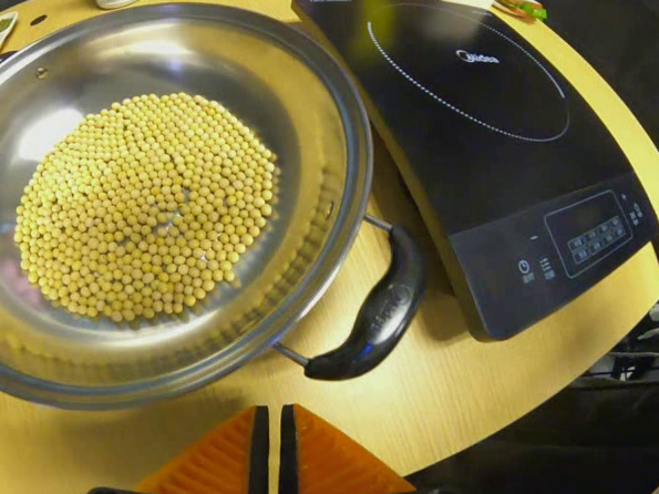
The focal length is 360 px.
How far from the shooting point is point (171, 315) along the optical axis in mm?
174

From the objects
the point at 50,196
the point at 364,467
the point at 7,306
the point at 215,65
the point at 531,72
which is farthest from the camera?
the point at 531,72

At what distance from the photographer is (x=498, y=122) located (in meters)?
0.23

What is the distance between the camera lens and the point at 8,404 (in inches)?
5.44

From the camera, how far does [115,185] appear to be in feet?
0.62

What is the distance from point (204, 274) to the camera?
18.4cm

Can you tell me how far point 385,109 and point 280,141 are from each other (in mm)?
72

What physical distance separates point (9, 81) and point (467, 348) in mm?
379

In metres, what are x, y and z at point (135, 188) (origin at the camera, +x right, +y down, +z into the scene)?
(-0.118, -0.042, 0.192)

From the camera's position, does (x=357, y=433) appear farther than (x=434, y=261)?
No

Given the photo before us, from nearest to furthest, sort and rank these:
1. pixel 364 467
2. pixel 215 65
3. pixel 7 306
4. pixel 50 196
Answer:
pixel 364 467 < pixel 7 306 < pixel 50 196 < pixel 215 65

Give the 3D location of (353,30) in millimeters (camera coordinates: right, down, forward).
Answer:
(28, -197, 237)

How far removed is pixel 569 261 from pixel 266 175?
20.7 cm

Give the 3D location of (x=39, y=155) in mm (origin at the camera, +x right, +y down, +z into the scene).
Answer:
(-202, -76, 181)

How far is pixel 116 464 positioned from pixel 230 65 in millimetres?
305

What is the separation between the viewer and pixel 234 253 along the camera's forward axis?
0.629 ft

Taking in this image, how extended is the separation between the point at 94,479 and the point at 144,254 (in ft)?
0.56

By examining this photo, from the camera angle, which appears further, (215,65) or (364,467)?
(215,65)

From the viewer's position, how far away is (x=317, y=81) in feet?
0.59

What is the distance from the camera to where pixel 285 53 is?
7.30 inches

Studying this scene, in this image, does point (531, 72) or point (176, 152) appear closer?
point (176, 152)

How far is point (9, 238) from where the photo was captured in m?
0.16
